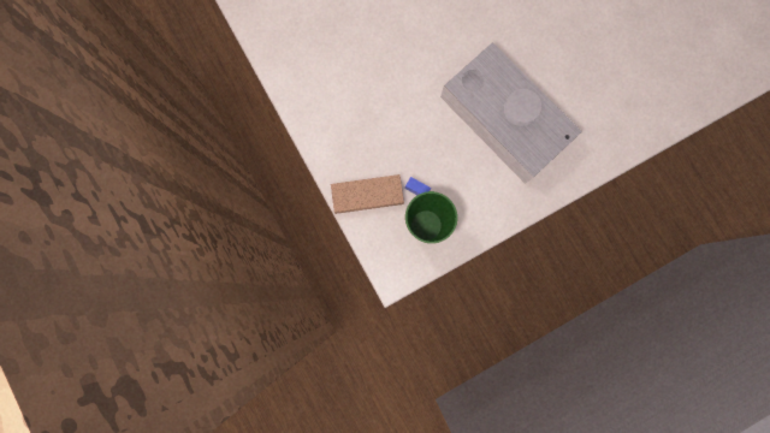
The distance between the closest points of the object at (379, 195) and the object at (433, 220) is 0.021 m.
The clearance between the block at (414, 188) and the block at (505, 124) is 0.123 m.
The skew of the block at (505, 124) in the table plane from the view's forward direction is 43°.
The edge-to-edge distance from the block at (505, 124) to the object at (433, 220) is 0.134 m.
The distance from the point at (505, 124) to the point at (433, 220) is 0.191 m.
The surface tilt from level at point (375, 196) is 0°.
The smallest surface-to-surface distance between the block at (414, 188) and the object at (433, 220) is 0.013 m.
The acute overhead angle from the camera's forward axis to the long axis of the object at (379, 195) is 82°.
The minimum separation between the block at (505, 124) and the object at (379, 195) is 0.145 m.
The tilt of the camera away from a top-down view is 8°.
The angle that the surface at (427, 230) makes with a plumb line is 90°.
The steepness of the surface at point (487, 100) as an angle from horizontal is 0°.
